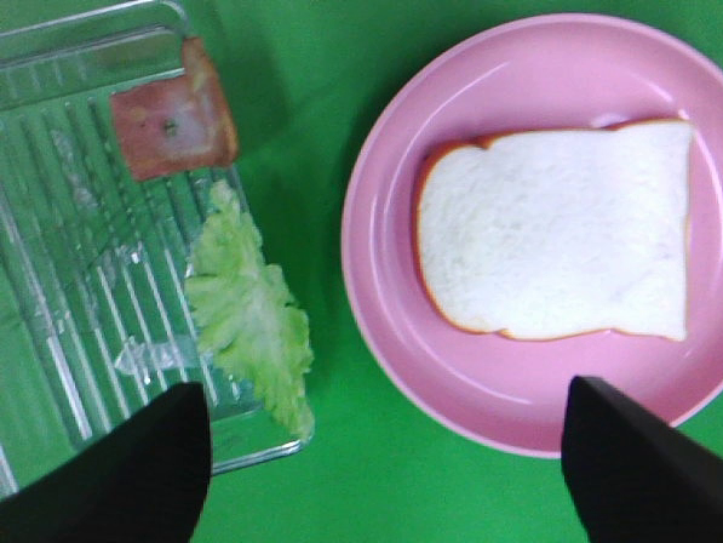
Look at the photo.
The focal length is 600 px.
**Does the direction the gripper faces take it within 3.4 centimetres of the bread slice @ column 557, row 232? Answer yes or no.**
No

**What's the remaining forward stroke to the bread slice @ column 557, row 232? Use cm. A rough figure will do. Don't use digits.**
Sixteen centimetres

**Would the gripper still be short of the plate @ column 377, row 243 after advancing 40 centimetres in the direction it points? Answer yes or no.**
No

